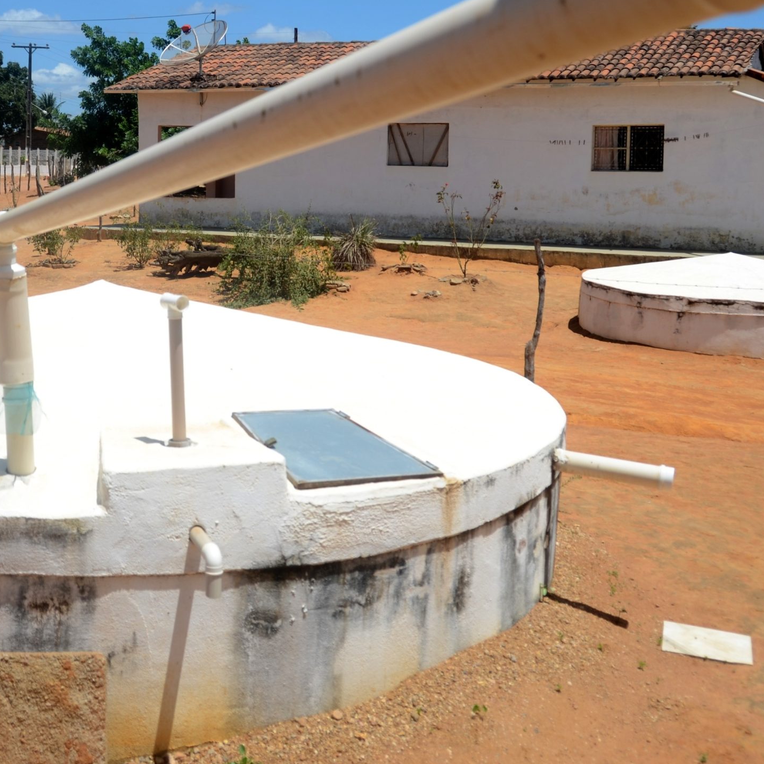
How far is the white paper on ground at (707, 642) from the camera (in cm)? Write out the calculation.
Edge pixels: (662, 635), (752, 651)
True span ≈ 38.2 cm
Span in pixels = √((752 − 662)² + (651 − 635)²) = 91 px
Focal length ≈ 960 px
Depth = focal length × true span / span in pixels = 960 × 38.2 / 91 = 403.0 cm
